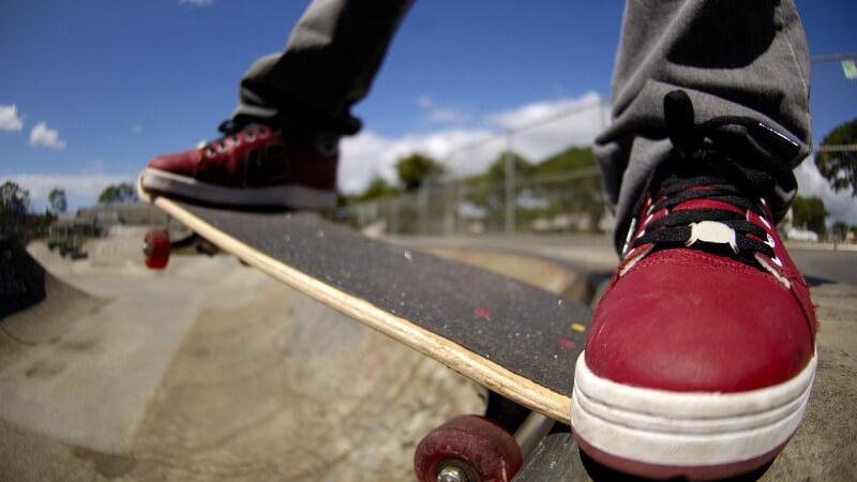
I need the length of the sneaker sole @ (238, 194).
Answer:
approximately 10.1 inches
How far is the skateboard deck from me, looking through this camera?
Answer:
approximately 19.4 inches
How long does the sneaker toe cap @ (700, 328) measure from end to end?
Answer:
approximately 4.5 inches
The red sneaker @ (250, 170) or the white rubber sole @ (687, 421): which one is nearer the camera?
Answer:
the white rubber sole
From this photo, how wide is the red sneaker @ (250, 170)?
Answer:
approximately 4.2 inches
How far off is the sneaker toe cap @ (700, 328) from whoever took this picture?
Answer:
approximately 10.6 inches
